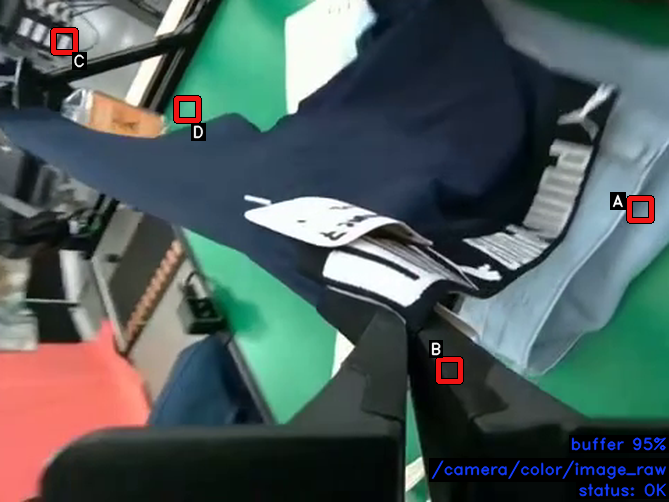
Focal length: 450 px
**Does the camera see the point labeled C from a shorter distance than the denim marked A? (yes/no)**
no

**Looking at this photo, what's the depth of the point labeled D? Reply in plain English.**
The distance between the camera and the point labeled D comes out to 80.7 centimeters.

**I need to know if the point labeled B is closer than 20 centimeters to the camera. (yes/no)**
yes

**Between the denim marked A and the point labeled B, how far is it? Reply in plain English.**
The actual distance between the point labeled B and the denim marked A is close to 27.6 centimeters.

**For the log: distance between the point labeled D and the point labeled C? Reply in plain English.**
distance from the point labeled D to the point labeled C is roughly 189.5 centimeters

